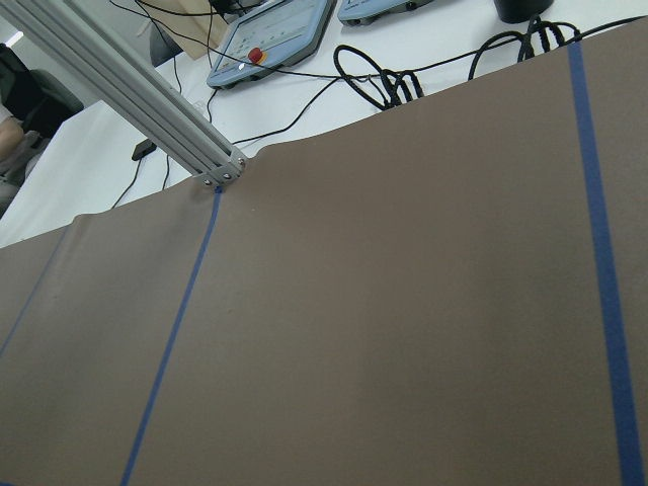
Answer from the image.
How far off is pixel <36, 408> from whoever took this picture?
56.6 centimeters.
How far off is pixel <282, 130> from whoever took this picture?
78.6 centimeters.
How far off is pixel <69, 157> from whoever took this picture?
139.3 centimeters.
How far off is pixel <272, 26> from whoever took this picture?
96.3 centimeters.
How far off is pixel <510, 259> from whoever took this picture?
32.7 centimeters.
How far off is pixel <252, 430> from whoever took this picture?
37.2 centimeters.
